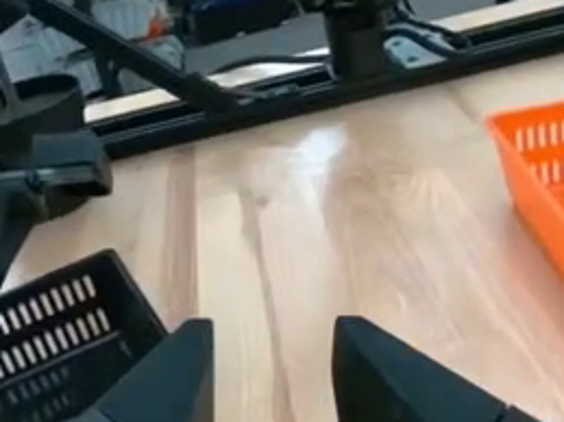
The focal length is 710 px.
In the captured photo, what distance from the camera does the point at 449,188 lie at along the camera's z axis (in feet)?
1.66

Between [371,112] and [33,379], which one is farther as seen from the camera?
[371,112]

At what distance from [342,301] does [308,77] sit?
0.34 m

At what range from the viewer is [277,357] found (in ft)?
1.27

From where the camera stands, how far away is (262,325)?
0.41 meters

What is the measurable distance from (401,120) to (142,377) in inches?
21.97

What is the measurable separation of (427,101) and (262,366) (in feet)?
1.13

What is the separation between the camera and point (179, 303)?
44.8 cm

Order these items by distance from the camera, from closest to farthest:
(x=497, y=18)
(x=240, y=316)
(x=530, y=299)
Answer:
(x=530, y=299) → (x=240, y=316) → (x=497, y=18)

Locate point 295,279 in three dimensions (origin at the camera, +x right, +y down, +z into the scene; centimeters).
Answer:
(0.7, 4.3, 44.7)

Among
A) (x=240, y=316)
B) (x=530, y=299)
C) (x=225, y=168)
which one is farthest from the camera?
(x=225, y=168)

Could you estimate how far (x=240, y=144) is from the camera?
2.113ft

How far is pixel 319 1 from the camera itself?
0.65 metres

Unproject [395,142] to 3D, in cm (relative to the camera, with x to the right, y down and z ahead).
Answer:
(8.9, -5.5, 58.7)

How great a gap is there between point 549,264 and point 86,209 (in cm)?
36.4

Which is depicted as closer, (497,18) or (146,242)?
(146,242)

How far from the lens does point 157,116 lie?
2.305ft

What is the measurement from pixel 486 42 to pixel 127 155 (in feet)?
1.18

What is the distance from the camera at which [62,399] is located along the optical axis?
385 millimetres

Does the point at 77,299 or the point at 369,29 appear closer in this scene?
the point at 77,299

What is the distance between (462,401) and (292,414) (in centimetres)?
28.2

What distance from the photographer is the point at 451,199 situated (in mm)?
494

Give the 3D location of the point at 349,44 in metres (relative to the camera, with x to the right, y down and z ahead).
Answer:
(0.060, -0.153, 0.668)
